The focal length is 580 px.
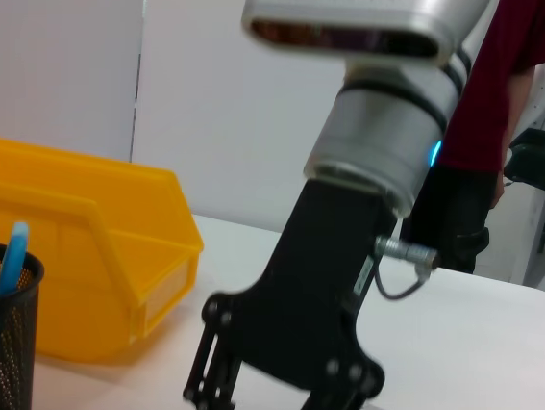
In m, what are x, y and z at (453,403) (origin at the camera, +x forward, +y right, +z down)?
(0.436, 0.133, 0.147)

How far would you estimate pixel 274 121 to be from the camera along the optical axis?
80.6cm

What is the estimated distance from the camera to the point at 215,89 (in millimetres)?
813

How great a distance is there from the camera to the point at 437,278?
2.360 ft

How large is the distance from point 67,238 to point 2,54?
0.29 meters

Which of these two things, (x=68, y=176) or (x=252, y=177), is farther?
(x=252, y=177)

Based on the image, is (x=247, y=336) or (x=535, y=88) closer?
(x=247, y=336)

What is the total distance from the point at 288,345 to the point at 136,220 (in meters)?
0.28

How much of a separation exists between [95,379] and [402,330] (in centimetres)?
28.8

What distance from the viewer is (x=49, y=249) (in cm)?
37.8

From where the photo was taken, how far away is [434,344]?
53.4 cm

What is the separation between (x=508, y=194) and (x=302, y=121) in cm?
158.7

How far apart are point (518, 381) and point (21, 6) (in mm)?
572

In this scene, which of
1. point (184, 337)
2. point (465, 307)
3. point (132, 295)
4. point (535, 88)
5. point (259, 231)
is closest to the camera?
point (132, 295)

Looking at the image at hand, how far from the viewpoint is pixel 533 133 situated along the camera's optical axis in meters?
1.91

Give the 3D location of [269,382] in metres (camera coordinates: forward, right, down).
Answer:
(0.424, -0.002, 0.129)

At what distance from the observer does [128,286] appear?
1.226ft

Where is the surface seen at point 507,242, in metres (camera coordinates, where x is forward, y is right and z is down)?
(2.177, 0.862, 0.137)

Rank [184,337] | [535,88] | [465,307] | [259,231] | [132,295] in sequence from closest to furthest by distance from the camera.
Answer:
1. [132,295]
2. [184,337]
3. [465,307]
4. [259,231]
5. [535,88]

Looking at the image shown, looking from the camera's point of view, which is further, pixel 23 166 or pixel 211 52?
pixel 211 52

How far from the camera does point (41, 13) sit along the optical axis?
24.11 inches

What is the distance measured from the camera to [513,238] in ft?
7.08

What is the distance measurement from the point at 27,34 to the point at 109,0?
0.16 metres
